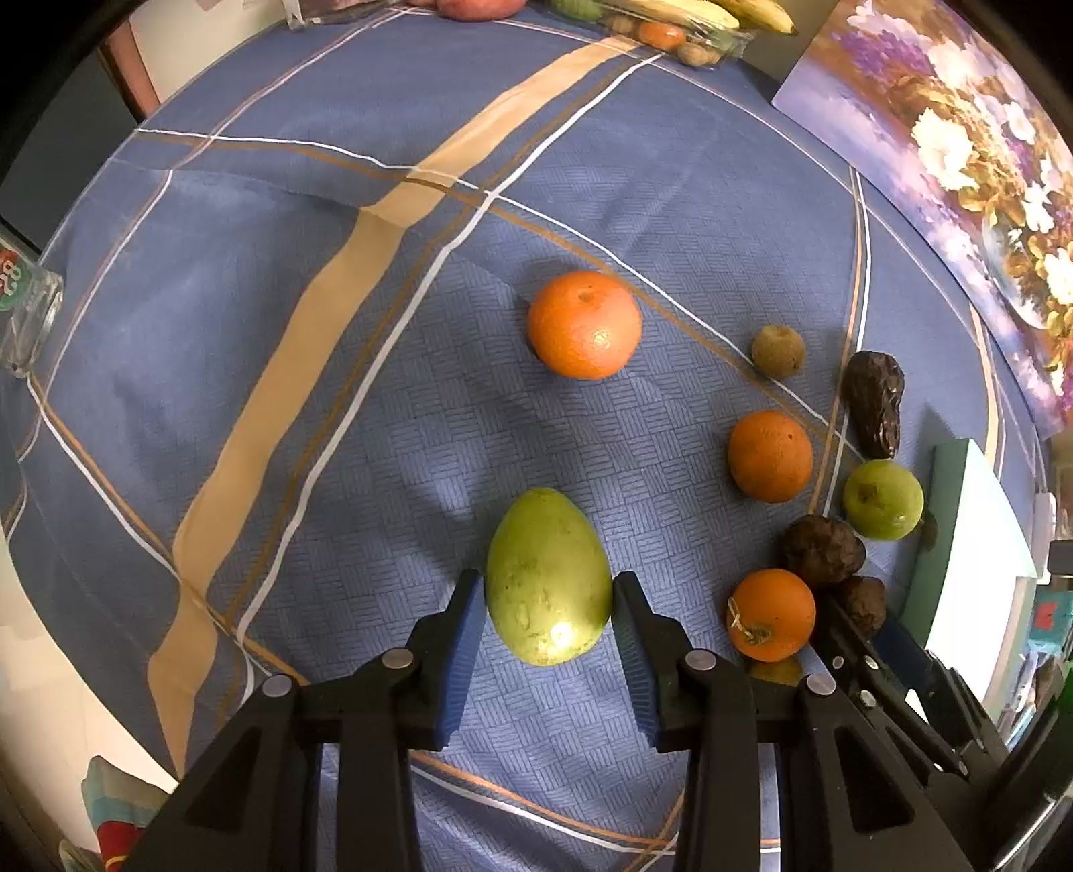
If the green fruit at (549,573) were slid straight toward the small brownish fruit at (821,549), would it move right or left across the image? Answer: right
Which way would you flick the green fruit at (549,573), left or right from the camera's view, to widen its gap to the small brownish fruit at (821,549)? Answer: left
